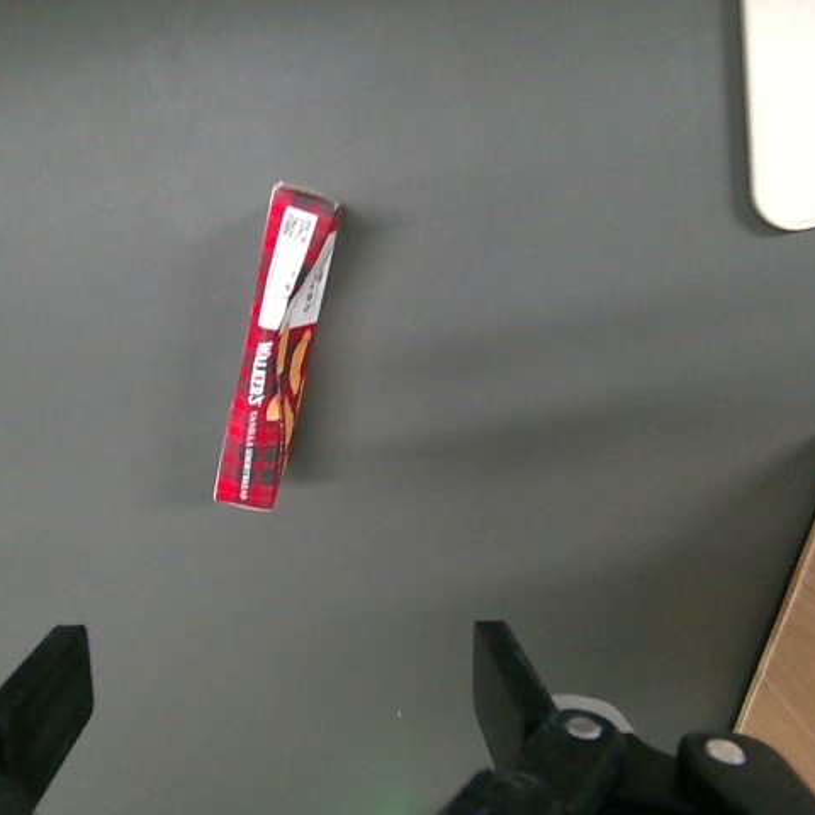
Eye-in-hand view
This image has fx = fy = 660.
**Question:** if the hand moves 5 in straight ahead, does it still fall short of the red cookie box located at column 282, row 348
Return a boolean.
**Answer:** true

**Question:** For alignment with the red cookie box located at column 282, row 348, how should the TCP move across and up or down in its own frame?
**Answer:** 0.6 in left, 2.0 in up

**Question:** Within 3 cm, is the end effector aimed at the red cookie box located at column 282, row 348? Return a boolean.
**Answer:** false

